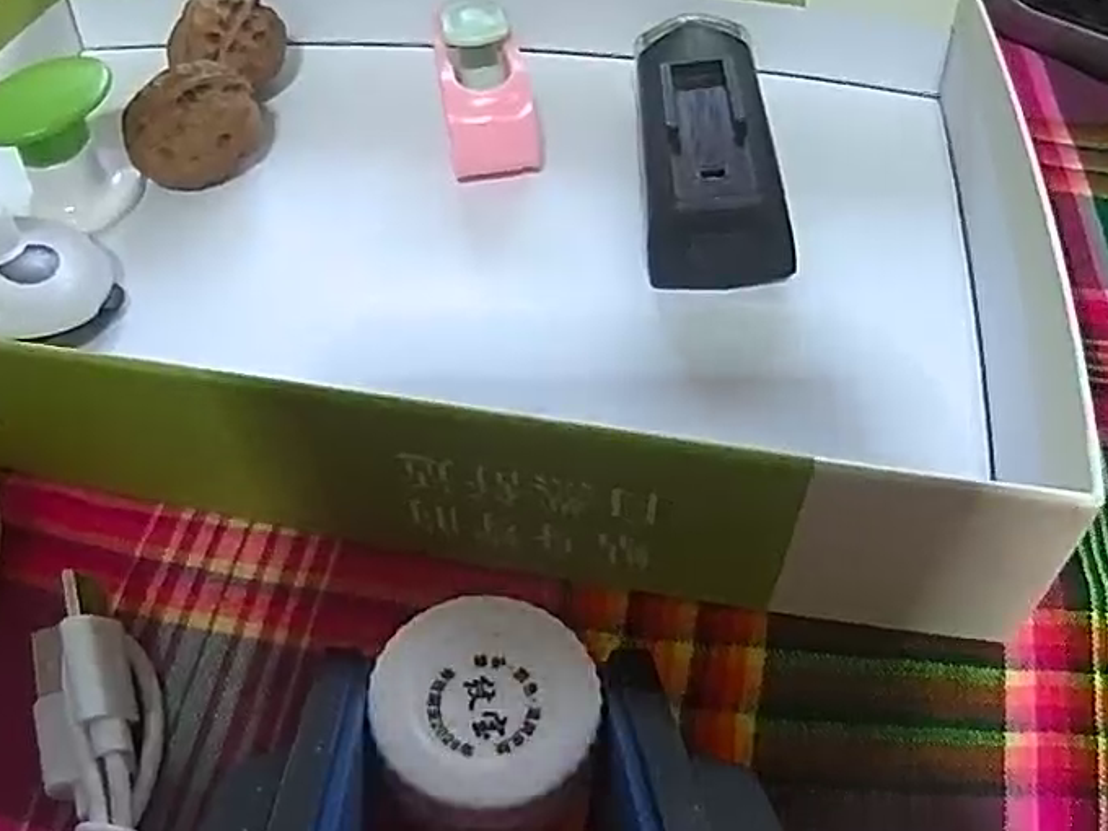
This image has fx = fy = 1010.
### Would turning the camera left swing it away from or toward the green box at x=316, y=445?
toward

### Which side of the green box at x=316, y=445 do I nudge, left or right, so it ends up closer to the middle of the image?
left

